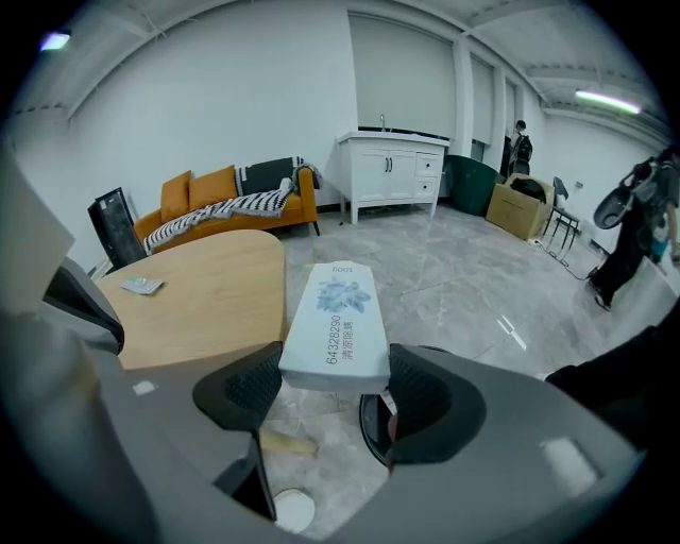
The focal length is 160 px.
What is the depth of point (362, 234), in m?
1.327
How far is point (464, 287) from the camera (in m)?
0.756
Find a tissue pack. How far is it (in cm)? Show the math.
Location: (334, 320)
Edges: (292, 327), (384, 327)
Apparent span = 384 - 292 = 92 px
Actual span ≈ 6.0 cm
Depth = focal length × actual span / apparent span = 160 × 6.0 / 92 = 10.4 cm
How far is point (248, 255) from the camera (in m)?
0.268
